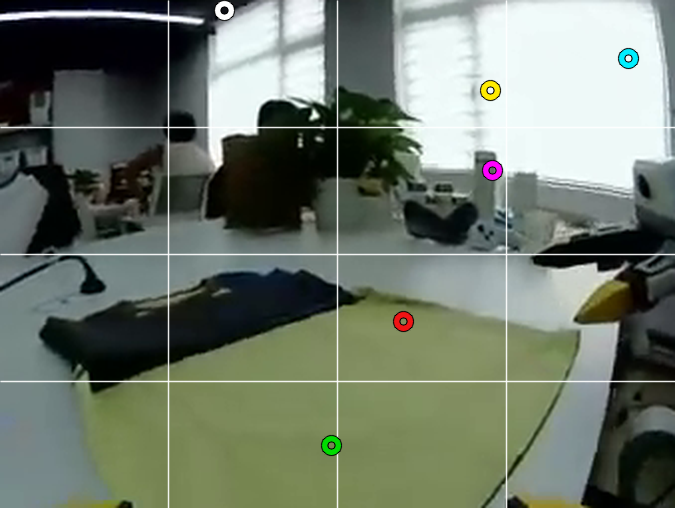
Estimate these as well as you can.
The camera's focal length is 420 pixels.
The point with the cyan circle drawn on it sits 1.72 m from the camera.
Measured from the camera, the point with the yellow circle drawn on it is 2.34 m away.
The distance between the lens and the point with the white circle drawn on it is 3.79 m.
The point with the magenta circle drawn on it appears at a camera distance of 1.12 m.
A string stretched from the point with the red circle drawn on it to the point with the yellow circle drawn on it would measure 2.39 m.
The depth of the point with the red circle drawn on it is 0.40 m.
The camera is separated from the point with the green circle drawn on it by 0.21 m.
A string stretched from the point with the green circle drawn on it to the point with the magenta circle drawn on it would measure 1.07 m.
